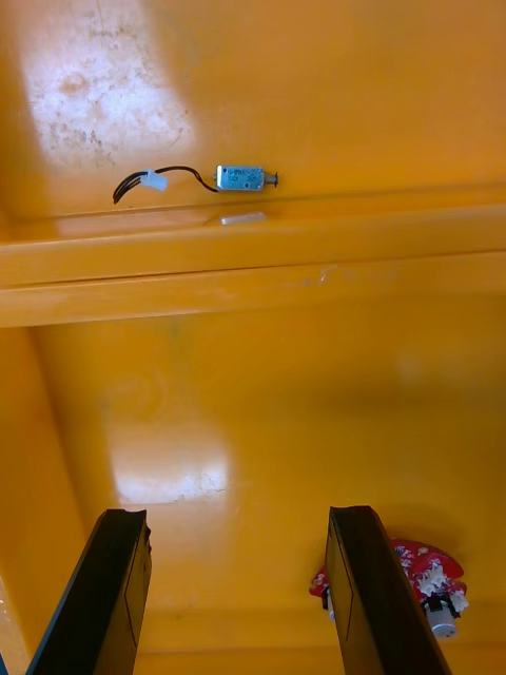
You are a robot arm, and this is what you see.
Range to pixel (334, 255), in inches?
~5.5 inches
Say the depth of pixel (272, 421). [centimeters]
~23.3 centimeters
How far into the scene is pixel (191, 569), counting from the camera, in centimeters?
~27.1 centimeters
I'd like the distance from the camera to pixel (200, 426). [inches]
~9.3 inches
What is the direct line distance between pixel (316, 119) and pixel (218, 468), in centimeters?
~19.2 centimeters
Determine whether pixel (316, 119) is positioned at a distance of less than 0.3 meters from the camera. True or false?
true
